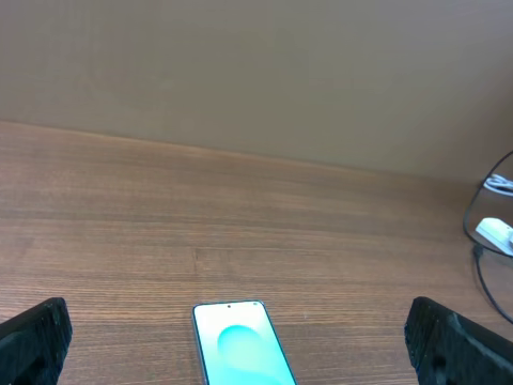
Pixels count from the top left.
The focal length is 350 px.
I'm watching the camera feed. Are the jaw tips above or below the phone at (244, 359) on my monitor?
Above.

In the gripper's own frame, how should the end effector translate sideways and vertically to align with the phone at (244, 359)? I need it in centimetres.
Right 0.3 cm; down 16.7 cm.

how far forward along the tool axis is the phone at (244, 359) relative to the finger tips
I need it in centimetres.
Approximately 11.7 cm.

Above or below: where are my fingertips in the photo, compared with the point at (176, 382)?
Above.

